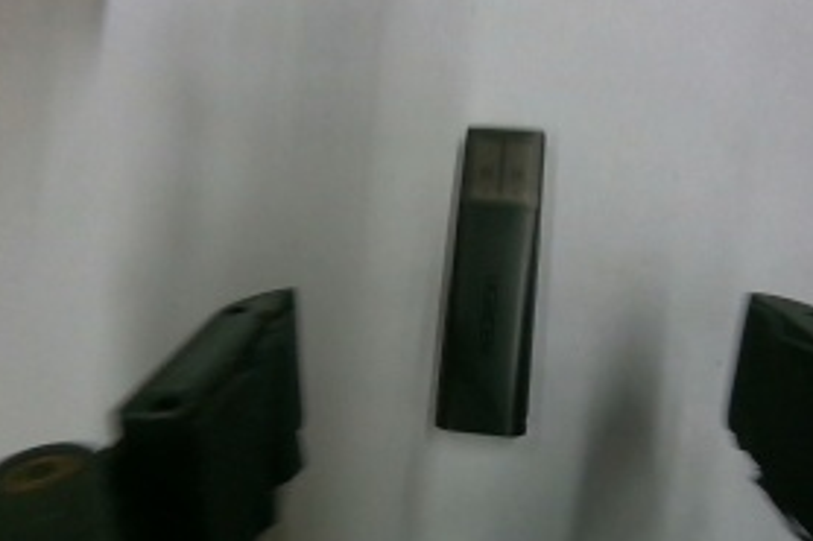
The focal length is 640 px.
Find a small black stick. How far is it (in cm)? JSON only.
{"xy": [492, 282], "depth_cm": 12.6}
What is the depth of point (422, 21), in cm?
13.4
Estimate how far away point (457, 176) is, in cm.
13.3
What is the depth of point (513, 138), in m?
0.127
